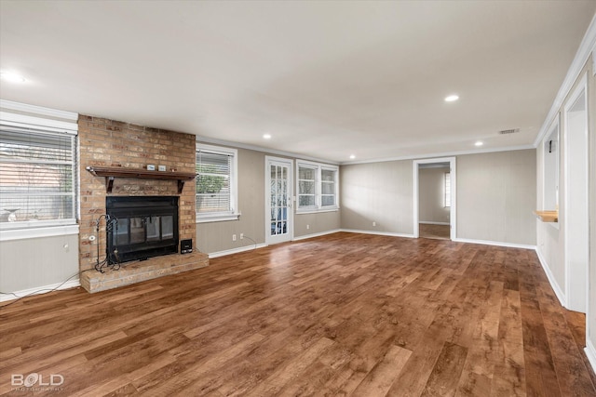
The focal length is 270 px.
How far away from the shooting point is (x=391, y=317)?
8.71 ft

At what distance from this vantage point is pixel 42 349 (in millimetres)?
2152

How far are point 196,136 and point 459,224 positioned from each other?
21.5 feet

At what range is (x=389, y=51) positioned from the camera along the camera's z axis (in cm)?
209

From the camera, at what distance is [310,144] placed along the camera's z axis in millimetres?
5840

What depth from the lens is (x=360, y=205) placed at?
8539 mm

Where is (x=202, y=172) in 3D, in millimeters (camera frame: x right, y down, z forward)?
(-1870, -511, 5211)

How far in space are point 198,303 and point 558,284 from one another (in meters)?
4.33

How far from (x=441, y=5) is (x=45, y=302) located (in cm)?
472

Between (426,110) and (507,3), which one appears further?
(426,110)

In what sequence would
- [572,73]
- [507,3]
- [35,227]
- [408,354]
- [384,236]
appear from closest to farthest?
[507,3], [408,354], [572,73], [35,227], [384,236]

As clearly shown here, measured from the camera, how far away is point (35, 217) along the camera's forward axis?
3.47 metres

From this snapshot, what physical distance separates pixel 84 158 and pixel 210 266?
2453 mm

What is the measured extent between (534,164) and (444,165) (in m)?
2.47

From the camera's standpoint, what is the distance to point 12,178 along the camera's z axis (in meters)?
3.30

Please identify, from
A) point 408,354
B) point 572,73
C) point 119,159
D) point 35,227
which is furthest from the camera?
point 119,159

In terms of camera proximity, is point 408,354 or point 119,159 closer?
point 408,354

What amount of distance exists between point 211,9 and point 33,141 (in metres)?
3.48

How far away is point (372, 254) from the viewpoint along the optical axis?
5473mm

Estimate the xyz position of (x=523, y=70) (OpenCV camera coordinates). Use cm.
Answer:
(206, -117, 243)

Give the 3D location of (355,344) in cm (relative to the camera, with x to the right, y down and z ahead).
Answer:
(47, 120, 218)

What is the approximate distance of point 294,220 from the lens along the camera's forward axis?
723 centimetres

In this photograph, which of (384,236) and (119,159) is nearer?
(119,159)
